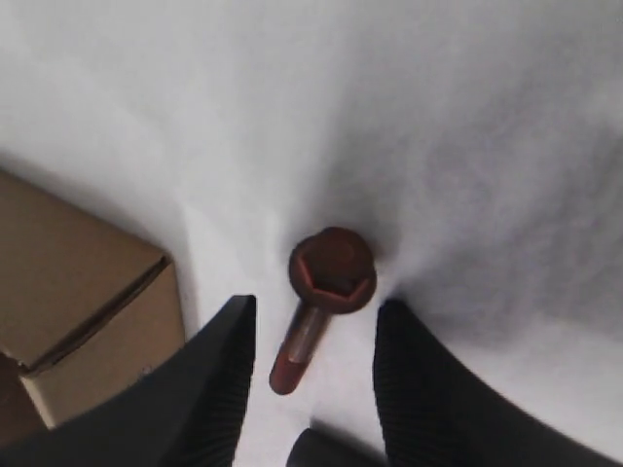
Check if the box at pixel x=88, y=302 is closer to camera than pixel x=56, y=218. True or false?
true

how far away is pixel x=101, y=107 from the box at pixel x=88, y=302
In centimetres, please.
5.9 cm

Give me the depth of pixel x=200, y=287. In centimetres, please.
16.5 cm

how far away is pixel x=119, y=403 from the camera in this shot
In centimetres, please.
7.0 cm

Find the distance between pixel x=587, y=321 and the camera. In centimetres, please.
9.7 cm

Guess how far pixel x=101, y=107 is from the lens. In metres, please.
0.145 m

